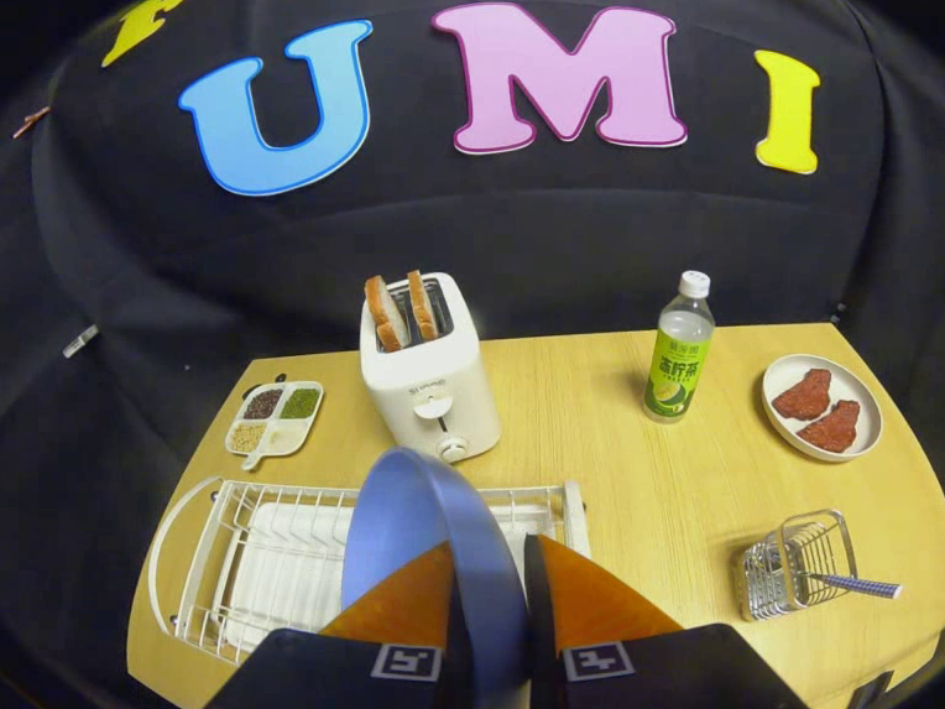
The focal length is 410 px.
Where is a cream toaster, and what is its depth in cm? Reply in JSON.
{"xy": [424, 379], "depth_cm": 37.4}
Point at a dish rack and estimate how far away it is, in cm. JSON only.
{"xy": [260, 589], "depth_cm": 33.4}
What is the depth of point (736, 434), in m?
0.459
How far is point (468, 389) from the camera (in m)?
0.402
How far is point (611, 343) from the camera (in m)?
0.631
